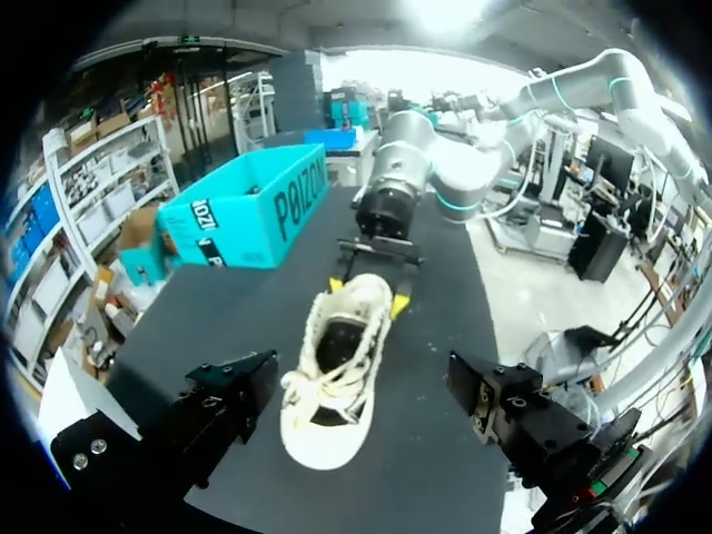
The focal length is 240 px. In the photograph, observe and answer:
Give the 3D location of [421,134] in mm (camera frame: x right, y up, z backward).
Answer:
(101, 246, -353)

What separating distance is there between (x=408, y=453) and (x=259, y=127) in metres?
4.219

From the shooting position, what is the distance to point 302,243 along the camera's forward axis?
0.497 metres

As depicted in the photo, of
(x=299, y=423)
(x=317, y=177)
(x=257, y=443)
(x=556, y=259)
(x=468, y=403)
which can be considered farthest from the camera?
(x=556, y=259)

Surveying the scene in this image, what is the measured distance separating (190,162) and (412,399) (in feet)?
11.464

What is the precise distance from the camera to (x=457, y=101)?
40.44 inches

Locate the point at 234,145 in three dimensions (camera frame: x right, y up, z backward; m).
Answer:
(-2.107, 2.101, -2.991)

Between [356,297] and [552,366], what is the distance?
906 millimetres

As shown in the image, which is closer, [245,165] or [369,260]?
[369,260]

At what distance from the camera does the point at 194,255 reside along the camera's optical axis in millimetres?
434

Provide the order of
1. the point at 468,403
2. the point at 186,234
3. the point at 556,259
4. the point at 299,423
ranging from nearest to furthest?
1. the point at 468,403
2. the point at 299,423
3. the point at 186,234
4. the point at 556,259

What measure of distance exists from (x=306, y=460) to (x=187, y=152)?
347.0 cm

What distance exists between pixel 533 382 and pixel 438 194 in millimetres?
409

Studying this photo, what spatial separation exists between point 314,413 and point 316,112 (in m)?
1.791

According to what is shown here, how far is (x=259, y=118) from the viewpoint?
293.5 cm

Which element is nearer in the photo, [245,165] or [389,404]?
[389,404]

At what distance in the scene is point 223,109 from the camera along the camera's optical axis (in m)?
2.472

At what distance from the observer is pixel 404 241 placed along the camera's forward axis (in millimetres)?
336

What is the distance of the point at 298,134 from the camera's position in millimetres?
1296

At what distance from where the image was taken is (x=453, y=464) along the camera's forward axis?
0.611ft

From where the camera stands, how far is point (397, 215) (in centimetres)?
28.8

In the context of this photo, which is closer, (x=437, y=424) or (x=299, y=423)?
(x=299, y=423)

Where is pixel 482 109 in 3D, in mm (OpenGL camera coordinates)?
(702, 972, -1006)
